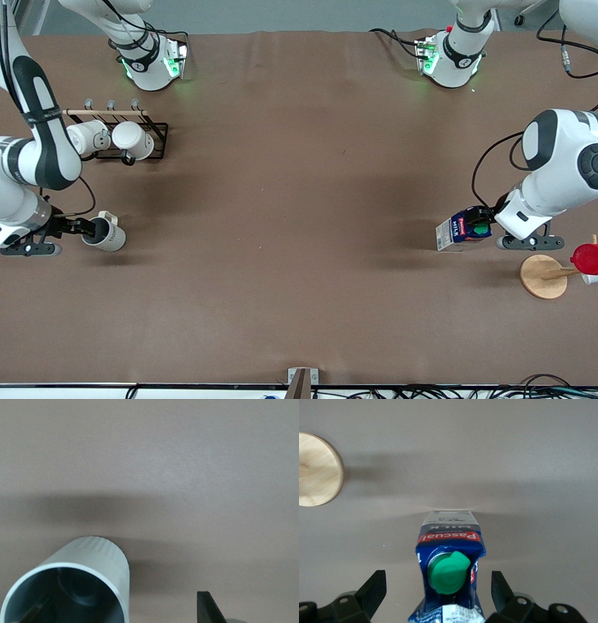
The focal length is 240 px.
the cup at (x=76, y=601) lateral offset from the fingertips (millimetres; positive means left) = 51
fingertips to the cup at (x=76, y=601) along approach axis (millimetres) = 59
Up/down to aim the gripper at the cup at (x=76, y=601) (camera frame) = down
